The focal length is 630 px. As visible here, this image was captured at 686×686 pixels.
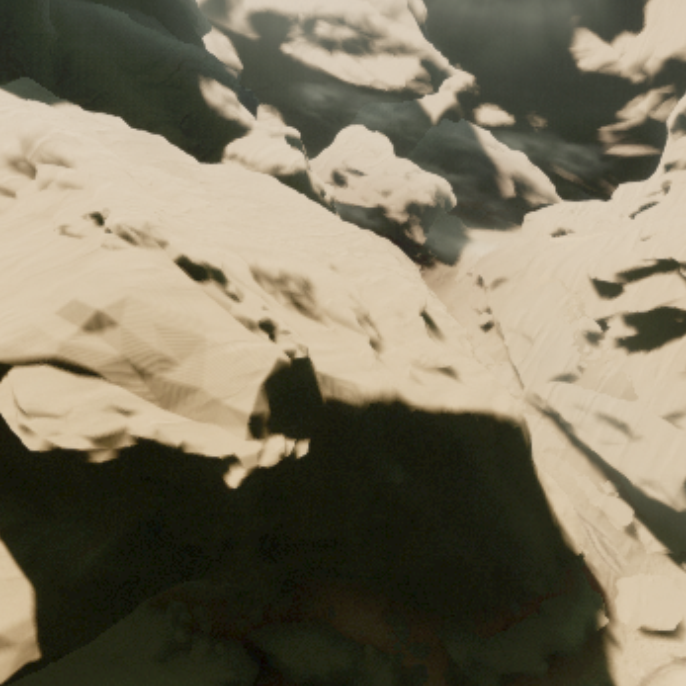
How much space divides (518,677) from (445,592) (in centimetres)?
543

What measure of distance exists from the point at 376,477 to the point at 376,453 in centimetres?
83

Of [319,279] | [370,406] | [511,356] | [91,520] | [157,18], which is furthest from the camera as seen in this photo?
[157,18]

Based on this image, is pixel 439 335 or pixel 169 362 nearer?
pixel 169 362

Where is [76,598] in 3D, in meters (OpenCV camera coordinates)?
(-5.86, 5.56, 13.78)

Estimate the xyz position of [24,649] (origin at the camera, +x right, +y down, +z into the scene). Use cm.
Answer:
(-621, 594, 1224)

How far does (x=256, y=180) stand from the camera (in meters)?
36.4

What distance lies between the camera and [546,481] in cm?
3373

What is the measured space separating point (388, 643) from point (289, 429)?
13.5 m

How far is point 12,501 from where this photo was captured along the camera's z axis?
14211 mm

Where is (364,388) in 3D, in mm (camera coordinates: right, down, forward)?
(683, 1506, 21326)

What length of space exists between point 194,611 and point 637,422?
2870cm

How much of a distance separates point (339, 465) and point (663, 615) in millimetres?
21910

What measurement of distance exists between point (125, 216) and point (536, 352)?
35.0 meters

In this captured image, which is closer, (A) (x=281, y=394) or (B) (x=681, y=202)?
(A) (x=281, y=394)

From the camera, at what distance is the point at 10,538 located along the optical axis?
13.6m

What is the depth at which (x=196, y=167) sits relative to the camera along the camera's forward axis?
33.8 metres

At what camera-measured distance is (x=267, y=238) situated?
27041mm

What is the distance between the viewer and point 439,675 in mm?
26733

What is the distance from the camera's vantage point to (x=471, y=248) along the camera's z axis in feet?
221

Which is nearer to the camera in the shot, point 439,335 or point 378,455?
point 378,455

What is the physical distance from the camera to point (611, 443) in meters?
40.5

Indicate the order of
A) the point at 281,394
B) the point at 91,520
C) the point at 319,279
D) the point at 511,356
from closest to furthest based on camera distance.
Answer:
1. the point at 91,520
2. the point at 281,394
3. the point at 319,279
4. the point at 511,356
